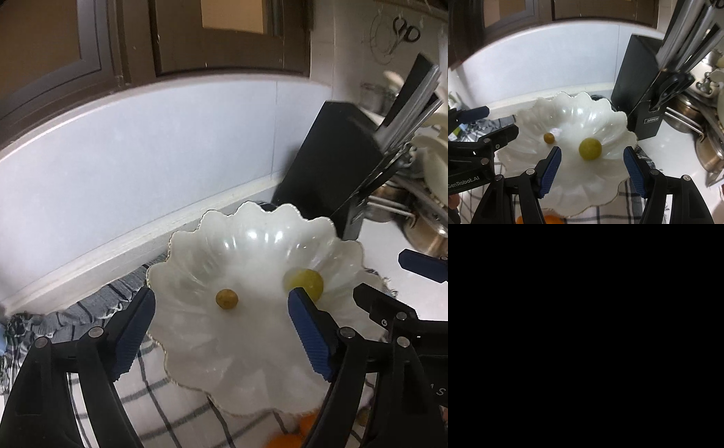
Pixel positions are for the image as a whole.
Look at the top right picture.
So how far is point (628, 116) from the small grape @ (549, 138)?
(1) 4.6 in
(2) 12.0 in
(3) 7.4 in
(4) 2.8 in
3
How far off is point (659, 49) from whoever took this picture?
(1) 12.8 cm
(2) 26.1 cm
1
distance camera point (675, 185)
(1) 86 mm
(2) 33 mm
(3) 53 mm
3
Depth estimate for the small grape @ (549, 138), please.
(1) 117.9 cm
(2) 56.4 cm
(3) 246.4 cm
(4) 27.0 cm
4
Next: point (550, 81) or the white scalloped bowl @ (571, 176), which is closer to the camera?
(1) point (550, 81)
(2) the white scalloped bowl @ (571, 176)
2
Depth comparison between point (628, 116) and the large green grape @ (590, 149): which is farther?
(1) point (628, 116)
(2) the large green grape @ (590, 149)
1
